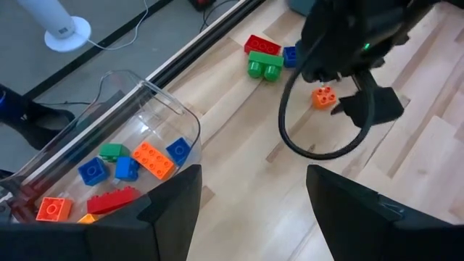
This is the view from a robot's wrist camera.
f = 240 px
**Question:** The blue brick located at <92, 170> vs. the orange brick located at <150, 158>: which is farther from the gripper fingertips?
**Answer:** blue brick

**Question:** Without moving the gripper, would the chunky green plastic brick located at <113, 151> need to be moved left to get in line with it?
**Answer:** No.

